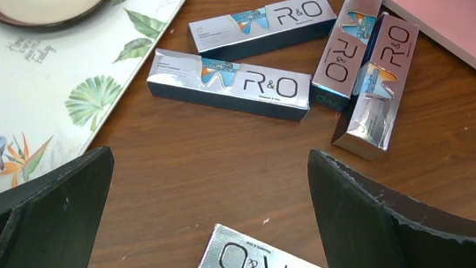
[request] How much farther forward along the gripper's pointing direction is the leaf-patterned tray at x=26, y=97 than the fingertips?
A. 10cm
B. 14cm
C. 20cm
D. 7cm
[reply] C
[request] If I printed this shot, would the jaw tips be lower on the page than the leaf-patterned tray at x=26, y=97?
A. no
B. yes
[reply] B
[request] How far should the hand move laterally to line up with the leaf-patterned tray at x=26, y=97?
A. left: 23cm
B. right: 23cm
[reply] A
